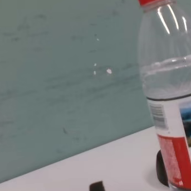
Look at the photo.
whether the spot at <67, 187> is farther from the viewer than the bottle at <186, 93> Yes
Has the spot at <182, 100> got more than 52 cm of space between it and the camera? No
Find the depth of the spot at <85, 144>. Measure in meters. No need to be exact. 0.59 m
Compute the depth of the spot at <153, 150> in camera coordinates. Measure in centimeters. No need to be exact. 51 cm
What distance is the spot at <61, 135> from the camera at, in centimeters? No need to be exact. 57 cm
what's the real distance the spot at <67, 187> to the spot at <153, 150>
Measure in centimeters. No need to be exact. 14 cm
